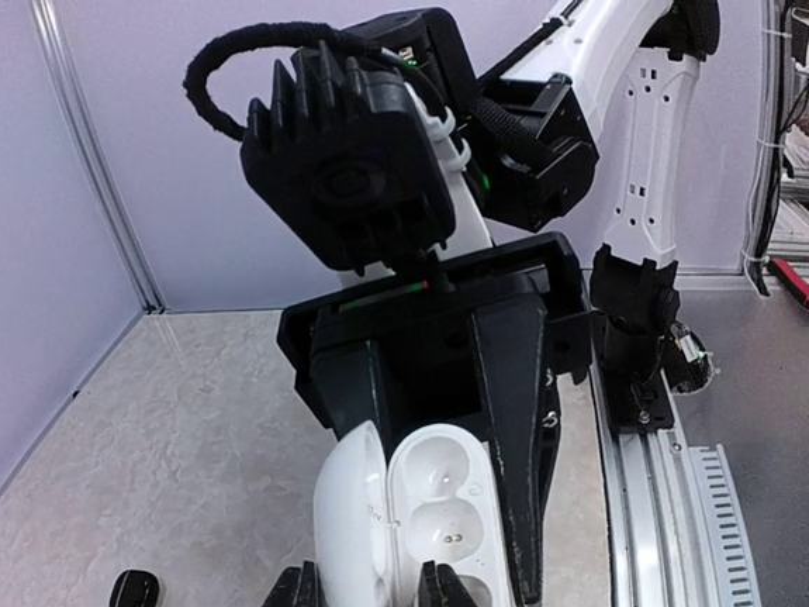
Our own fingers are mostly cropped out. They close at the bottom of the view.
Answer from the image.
The off-center distance of the slotted metal rail at pixel (676, 535) from the gripper centerline is ten inches to the right.
Along where the gripper points, the separation between its tips and the slotted metal rail at pixel (676, 535) is seven inches.
